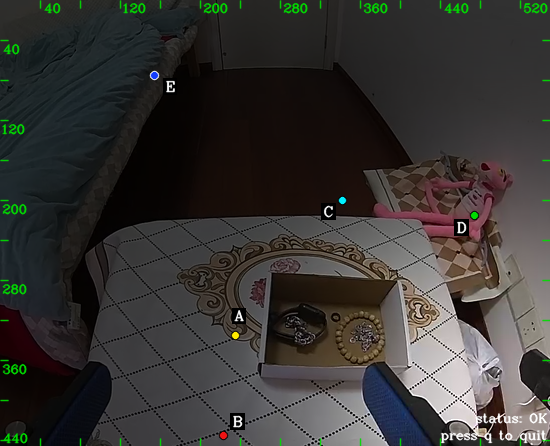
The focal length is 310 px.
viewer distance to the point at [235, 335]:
40cm
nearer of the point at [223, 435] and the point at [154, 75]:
the point at [223, 435]
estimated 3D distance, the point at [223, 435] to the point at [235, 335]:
14cm
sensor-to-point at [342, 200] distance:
125cm
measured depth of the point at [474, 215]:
77cm
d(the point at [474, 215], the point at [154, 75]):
120cm
